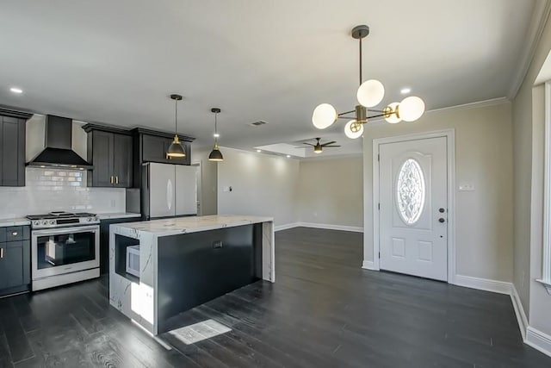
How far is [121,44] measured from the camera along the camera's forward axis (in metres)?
2.19

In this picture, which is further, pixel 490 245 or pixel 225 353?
pixel 490 245

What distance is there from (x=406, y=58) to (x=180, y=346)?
3.18 metres

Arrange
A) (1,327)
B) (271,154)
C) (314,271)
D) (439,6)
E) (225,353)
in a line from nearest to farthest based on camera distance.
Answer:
(439,6), (225,353), (1,327), (314,271), (271,154)

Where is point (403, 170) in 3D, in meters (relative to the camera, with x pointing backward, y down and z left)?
(-4.34, -0.21, -1.99)

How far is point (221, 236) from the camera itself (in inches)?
140

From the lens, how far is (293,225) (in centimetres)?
949

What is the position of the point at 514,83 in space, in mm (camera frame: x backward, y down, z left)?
(-2980, -1077, -2555)

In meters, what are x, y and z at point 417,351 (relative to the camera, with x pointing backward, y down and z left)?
(-2.33, 1.40, -1.19)

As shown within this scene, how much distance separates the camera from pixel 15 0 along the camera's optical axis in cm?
167

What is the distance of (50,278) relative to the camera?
3.83 meters

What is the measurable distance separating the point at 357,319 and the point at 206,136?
4.52 m

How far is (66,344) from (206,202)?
5.09m

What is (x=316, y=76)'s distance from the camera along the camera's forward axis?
2.83 metres

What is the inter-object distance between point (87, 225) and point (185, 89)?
2.68m

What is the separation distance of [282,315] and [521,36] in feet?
10.5

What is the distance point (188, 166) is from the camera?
554 centimetres

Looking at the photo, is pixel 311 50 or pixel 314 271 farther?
pixel 314 271

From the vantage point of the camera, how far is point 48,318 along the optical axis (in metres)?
2.93

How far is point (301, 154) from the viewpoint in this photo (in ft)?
30.3

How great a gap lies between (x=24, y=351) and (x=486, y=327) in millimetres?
4185

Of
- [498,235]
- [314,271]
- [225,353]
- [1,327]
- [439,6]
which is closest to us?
[439,6]

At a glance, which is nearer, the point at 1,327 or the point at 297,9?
the point at 297,9
